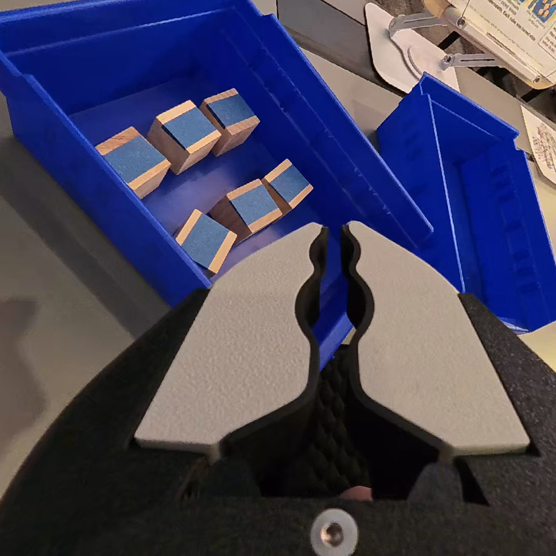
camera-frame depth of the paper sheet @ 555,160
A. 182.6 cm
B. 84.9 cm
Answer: B
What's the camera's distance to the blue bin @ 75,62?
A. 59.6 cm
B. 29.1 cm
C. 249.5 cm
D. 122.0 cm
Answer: B
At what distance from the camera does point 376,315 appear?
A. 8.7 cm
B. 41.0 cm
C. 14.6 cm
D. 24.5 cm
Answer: A
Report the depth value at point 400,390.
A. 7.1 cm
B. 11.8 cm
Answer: A
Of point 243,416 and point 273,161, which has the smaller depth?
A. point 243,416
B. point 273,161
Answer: A
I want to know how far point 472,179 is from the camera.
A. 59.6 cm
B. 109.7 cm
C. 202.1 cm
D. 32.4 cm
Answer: A
